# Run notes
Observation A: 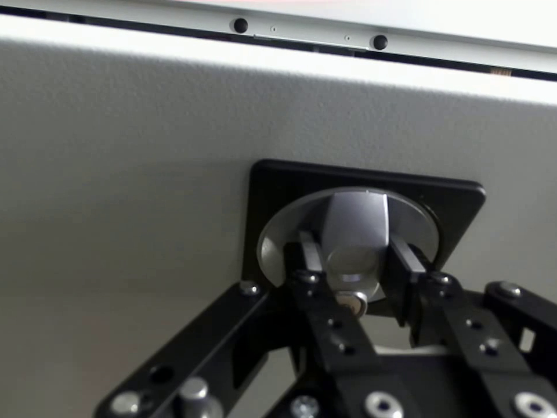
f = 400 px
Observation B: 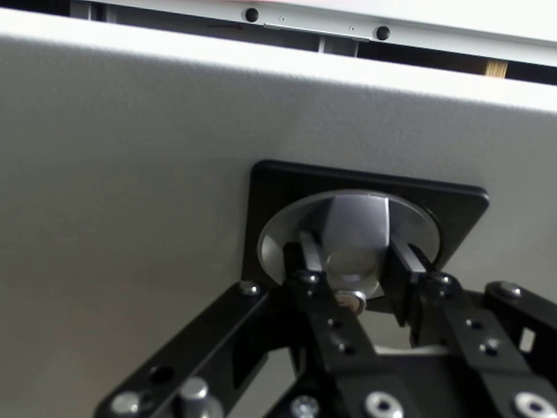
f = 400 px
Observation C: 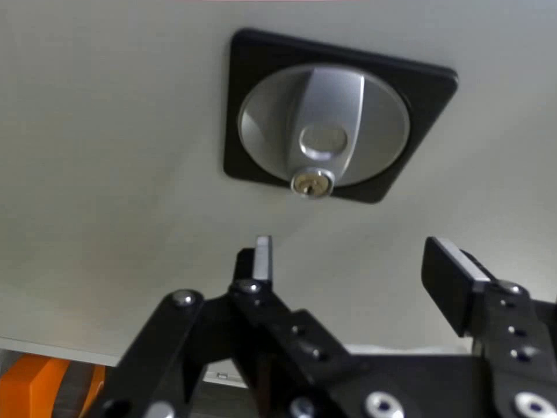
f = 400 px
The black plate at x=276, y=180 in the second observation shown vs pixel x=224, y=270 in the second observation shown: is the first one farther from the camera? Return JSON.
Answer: {"result": false}
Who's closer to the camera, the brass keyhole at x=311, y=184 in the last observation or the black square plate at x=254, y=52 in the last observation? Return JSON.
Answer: {"result": "black square plate"}
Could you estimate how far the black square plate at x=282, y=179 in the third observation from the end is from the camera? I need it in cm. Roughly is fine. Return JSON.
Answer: {"result_cm": 16}
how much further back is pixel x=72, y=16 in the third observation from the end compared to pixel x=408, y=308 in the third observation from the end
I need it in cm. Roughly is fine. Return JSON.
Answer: {"result_cm": 28}
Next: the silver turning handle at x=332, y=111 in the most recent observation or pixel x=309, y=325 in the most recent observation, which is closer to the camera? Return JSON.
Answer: {"result": "pixel x=309, y=325 in the most recent observation"}
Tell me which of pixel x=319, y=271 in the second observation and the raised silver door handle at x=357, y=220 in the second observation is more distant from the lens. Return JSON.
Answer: {"result": "raised silver door handle at x=357, y=220 in the second observation"}
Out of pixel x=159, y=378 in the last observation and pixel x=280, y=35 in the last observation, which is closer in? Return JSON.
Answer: {"result": "pixel x=159, y=378 in the last observation"}
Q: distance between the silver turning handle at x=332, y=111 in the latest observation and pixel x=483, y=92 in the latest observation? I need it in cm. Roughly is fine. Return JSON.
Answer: {"result_cm": 7}
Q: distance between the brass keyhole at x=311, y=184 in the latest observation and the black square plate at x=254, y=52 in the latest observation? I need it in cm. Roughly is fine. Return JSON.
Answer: {"result_cm": 7}
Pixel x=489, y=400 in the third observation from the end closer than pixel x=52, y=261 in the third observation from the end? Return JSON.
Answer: {"result": true}
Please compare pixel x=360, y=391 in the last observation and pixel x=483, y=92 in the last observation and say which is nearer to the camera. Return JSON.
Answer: {"result": "pixel x=360, y=391 in the last observation"}
